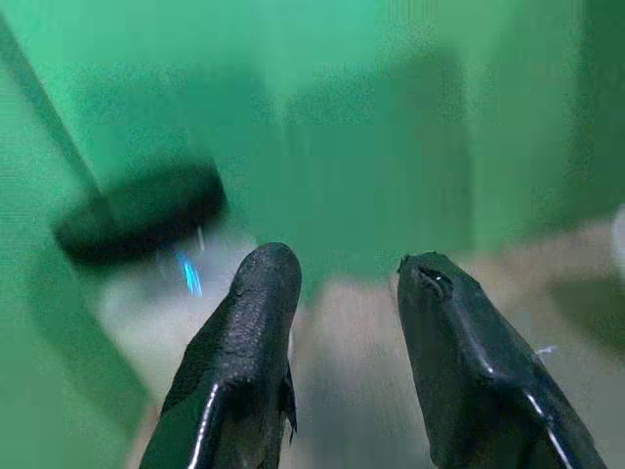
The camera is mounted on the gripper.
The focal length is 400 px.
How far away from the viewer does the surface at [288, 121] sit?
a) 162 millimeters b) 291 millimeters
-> b
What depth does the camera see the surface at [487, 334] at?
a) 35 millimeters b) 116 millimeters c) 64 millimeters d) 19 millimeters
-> c
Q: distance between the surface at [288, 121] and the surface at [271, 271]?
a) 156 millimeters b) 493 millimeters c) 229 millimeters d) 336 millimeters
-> c
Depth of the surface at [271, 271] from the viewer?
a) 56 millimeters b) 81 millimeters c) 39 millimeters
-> b
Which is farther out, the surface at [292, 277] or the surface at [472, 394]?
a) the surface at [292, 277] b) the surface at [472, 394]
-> a
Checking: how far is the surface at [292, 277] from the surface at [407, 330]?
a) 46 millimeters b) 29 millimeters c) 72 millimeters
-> b
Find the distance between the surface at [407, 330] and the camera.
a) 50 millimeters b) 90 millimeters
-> b
